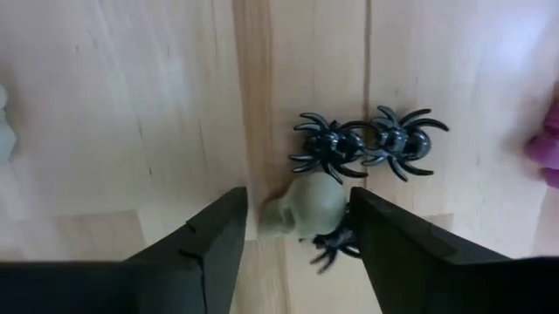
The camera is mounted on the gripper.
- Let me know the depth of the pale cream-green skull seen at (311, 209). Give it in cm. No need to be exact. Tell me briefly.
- The pale cream-green skull seen at (311, 209) lies at roughly 10 cm from the camera.
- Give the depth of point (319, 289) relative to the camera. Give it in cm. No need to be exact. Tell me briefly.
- From where the picture was taken, point (319, 289) is about 13 cm away.
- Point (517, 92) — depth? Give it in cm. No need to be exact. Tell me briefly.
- The distance between the lens and point (517, 92) is 11 cm.
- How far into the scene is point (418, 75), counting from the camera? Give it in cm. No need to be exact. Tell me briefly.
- Point (418, 75) sits 10 cm from the camera.
